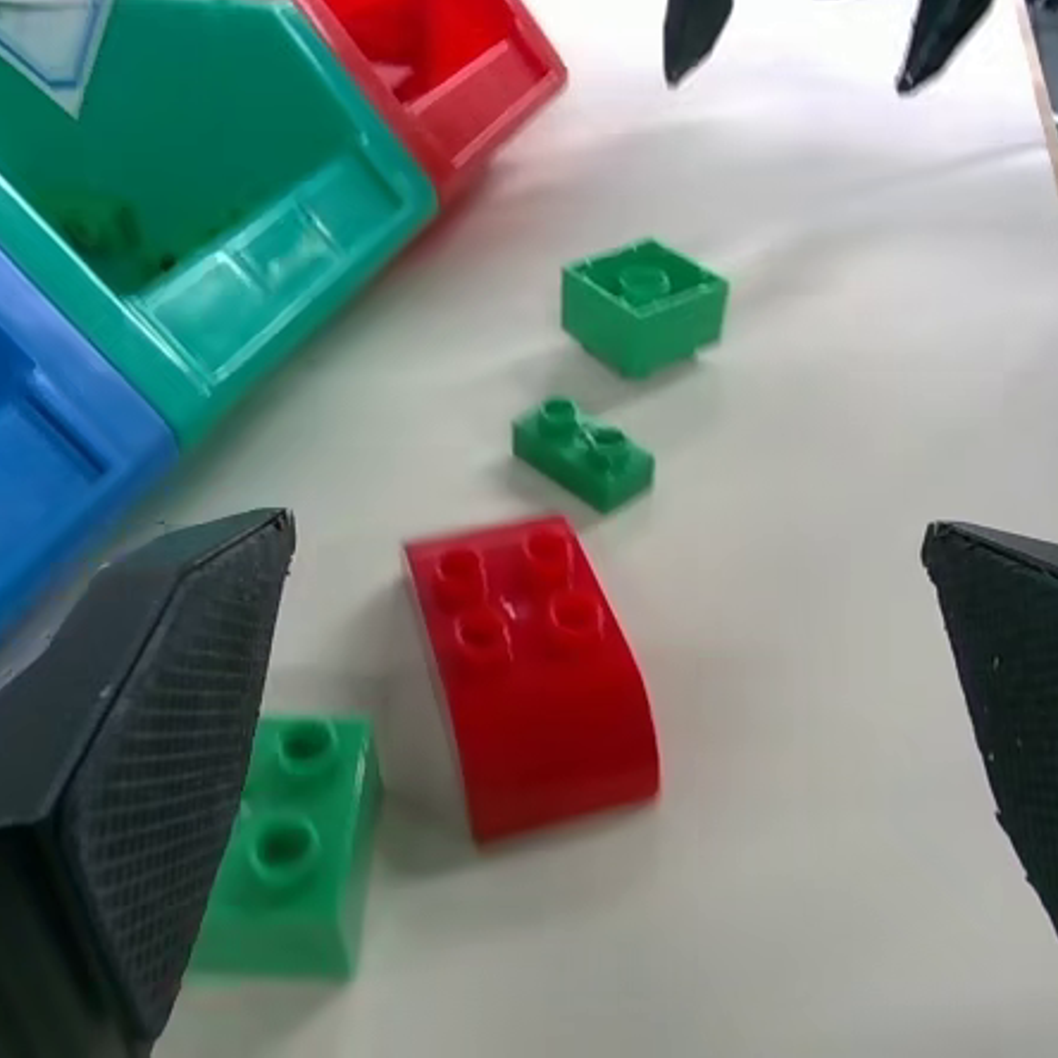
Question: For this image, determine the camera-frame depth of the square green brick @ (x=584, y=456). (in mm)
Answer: 205 millimeters from the camera.

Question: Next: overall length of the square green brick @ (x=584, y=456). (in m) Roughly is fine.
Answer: It's about 0.03 meters long.

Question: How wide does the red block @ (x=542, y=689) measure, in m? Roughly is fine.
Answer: Probably around 0.03 meters.

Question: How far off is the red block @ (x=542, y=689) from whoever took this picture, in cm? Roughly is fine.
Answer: The red block @ (x=542, y=689) sits about 15 centimeters away.

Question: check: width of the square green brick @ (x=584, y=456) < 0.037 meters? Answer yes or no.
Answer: yes

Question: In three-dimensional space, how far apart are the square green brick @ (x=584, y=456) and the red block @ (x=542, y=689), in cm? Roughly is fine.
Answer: roughly 7 centimeters

